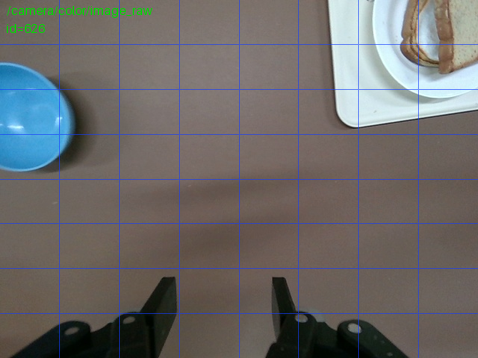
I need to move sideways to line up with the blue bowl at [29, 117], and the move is 29 cm to the left.
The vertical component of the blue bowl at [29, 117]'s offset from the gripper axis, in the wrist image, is 13 cm up.
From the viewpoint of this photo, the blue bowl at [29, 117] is 40 cm away.
